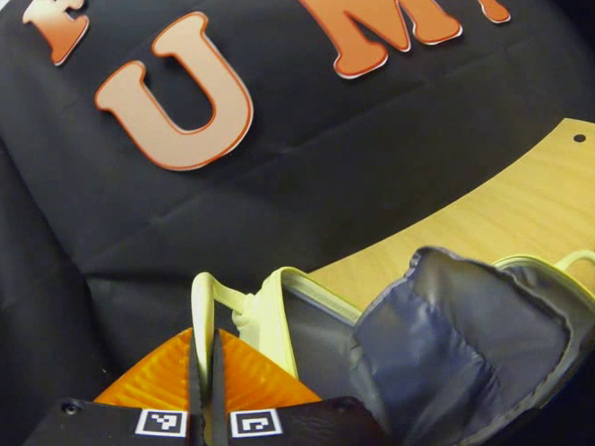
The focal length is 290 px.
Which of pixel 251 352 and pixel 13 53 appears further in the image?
pixel 13 53

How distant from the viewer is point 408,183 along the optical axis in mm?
654

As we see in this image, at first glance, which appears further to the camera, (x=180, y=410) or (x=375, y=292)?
(x=375, y=292)

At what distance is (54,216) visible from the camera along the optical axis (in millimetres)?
552

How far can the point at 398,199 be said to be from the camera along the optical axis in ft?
2.200

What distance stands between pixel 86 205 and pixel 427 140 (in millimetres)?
853

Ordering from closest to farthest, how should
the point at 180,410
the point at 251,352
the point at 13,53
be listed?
the point at 180,410
the point at 251,352
the point at 13,53

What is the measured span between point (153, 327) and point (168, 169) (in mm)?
504

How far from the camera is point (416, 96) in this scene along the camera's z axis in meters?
0.558

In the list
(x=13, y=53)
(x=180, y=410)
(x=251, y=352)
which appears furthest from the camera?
(x=13, y=53)

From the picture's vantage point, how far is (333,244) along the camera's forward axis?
71.4 cm

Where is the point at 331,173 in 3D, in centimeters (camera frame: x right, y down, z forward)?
(8.0, -12.1, 62.4)

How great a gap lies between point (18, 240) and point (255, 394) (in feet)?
2.414

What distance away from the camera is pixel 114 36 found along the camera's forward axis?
41.8cm

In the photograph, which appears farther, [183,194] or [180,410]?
[183,194]

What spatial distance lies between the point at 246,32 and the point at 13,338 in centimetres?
91.3

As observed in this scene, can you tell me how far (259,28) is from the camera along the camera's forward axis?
45.7 cm

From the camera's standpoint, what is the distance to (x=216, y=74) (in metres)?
0.487

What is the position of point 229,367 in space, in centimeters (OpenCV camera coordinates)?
(-2.3, 7.0, 10.6)

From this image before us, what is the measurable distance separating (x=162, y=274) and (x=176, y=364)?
670mm

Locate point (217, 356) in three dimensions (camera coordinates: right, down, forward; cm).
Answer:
(-3.1, 6.8, 11.1)

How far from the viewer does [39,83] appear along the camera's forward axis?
42.5 cm

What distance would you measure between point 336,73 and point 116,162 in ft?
1.784
